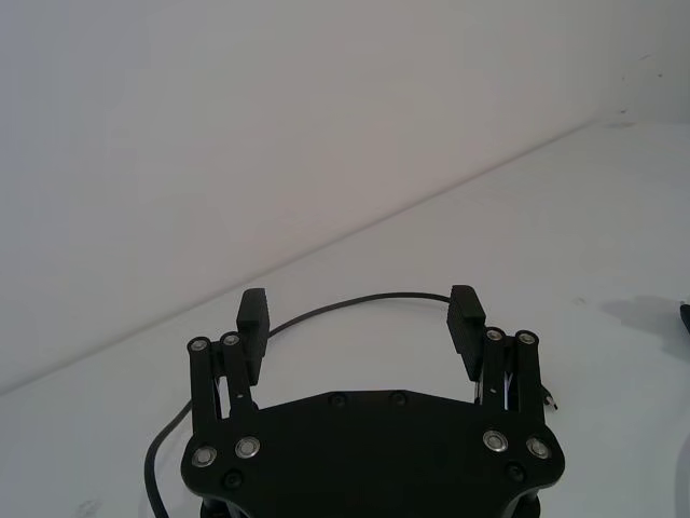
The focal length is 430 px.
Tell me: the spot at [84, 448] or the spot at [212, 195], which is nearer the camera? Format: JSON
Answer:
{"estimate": "spot at [84, 448]"}
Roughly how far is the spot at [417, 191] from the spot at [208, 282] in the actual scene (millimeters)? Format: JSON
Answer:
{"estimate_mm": 302}
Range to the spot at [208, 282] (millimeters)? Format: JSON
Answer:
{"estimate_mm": 472}
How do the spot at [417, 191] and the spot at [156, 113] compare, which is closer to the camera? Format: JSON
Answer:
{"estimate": "spot at [156, 113]"}
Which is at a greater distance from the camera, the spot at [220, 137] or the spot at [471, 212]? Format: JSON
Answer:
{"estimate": "spot at [471, 212]"}
